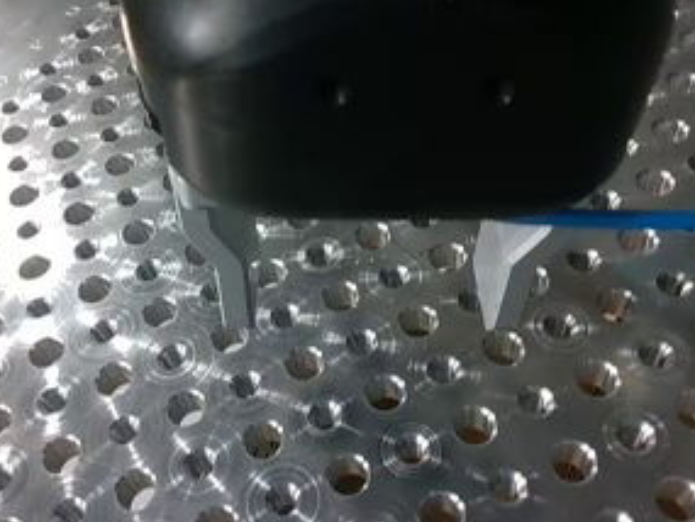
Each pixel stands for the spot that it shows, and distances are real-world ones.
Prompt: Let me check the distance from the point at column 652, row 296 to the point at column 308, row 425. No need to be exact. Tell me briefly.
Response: About 8 centimetres.

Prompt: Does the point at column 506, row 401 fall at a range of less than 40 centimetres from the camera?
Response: Yes.

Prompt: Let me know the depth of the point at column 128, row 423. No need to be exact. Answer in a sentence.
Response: Its depth is about 17 centimetres.

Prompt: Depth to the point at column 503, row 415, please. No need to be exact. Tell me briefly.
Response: Depth: 16 centimetres.

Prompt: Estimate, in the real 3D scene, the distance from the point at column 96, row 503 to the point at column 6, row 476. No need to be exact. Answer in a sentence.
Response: It comes to 2 centimetres.

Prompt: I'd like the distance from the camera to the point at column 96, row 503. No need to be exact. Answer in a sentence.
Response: The point at column 96, row 503 sits about 15 centimetres away.

